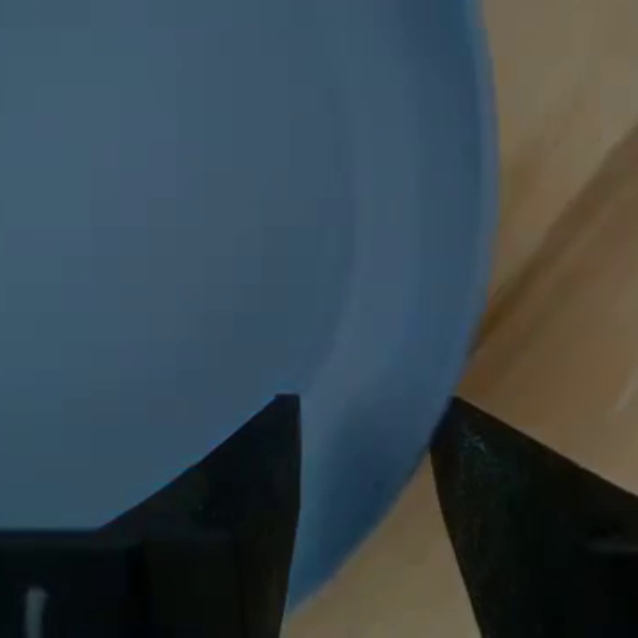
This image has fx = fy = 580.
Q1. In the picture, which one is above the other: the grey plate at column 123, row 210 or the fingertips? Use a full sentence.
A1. In the picture, the grey plate at column 123, row 210 is above the fingertips.

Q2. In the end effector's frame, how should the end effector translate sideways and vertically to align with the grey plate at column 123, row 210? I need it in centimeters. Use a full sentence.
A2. In the end effector's frame, pointing the fingers straight at the grey plate at column 123, row 210 calls for a shift of 5.3 cm to the left and 3.7 cm up.

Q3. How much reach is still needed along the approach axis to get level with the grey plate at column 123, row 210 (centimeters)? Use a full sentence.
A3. The axial distance from the jaws to the grey plate at column 123, row 210 is 2.7 cm.

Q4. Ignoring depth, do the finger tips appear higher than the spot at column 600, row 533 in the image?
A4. Yes.

